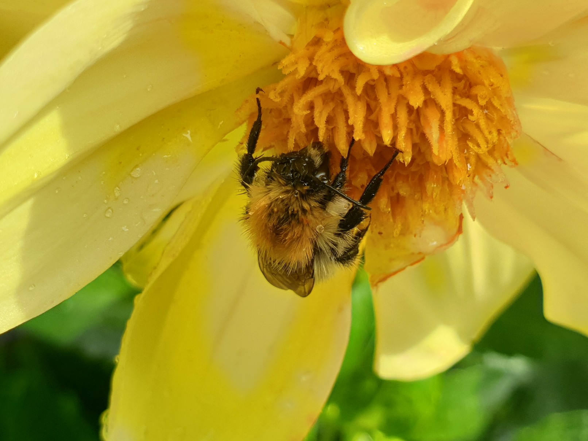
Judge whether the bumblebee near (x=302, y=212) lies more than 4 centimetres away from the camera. Yes.
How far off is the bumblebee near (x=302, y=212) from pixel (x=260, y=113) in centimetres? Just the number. 0.7
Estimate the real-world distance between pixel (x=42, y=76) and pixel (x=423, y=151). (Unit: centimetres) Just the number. 2.7
